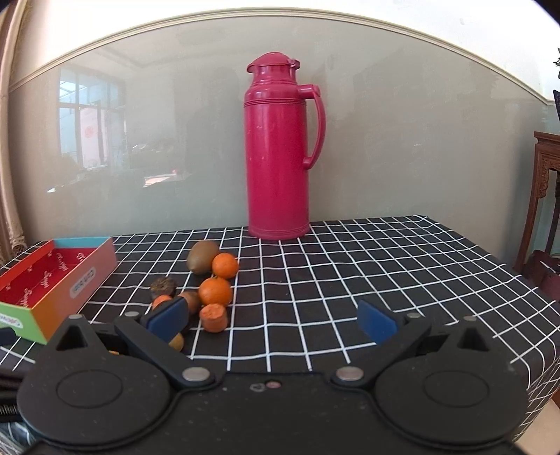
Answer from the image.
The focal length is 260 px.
**Question:** Which image direction, left or right, takes a centred tool away from the box near x=70, y=261?
**Answer:** right

**Question:** After spinning the image a full circle, would the box near x=70, y=261 lie right or left of centre?
**Answer:** left

